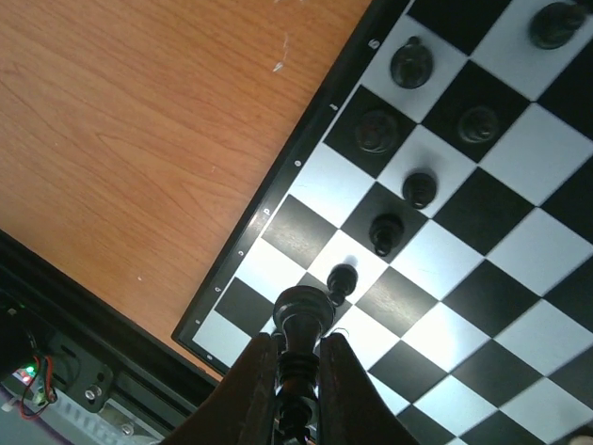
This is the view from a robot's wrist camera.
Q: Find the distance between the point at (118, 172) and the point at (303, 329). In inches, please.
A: 7.3 in
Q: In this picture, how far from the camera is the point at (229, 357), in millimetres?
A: 241 mm
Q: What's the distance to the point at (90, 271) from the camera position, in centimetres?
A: 27.3 cm
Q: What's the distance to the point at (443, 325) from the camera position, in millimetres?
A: 189 mm
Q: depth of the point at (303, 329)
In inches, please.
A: 4.2 in
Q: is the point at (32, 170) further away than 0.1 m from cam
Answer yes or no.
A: yes
